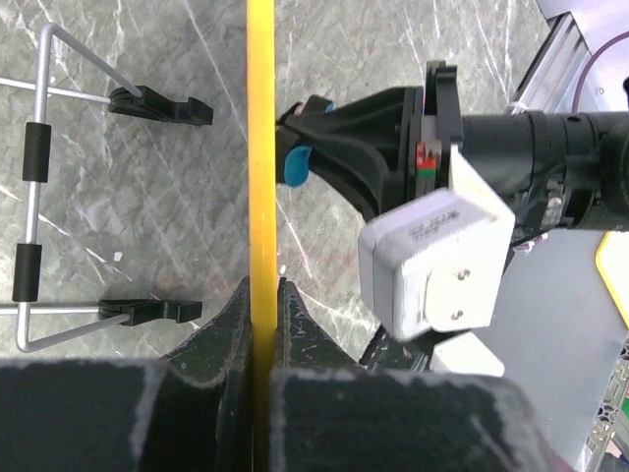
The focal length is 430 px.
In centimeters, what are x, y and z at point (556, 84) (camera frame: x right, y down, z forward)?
(34.6, -21.7, 62.3)

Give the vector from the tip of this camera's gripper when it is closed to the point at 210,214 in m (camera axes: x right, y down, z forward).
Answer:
(-0.072, -0.036, 0.201)

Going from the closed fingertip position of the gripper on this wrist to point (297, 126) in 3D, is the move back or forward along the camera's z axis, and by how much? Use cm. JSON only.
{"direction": "forward", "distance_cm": 11.2}

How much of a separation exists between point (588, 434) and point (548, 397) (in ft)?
0.514

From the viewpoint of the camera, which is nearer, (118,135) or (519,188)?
(519,188)

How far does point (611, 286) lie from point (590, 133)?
2.207 ft

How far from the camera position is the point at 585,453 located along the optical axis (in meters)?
0.722

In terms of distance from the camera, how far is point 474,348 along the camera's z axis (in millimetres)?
155

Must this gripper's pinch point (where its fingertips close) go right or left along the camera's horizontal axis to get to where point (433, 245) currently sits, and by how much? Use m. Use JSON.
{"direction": "right", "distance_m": 0.051}

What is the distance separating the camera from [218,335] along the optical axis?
9.1cm

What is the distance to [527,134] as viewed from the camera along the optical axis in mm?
199

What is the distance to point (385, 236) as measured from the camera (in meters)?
0.140

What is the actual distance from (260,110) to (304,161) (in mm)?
156

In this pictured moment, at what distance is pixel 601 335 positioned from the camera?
734mm

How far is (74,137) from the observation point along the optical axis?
291 mm

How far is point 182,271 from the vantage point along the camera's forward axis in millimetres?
338

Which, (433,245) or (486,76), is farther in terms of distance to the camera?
(486,76)

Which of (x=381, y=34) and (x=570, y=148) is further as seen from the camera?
(x=381, y=34)

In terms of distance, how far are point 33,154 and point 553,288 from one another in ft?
2.208

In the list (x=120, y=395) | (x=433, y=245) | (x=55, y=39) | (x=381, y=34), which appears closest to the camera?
(x=120, y=395)

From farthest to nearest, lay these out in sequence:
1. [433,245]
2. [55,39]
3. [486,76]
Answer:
[486,76] > [55,39] > [433,245]

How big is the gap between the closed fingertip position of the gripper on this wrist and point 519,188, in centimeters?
12.6

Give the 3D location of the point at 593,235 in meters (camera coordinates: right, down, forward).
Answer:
(0.445, -0.001, 0.698)

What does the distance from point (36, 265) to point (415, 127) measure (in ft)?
0.608

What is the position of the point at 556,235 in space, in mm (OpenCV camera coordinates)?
(355, -1, 639)

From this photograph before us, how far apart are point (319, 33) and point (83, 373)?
1.377 feet

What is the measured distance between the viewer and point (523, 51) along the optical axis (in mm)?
580
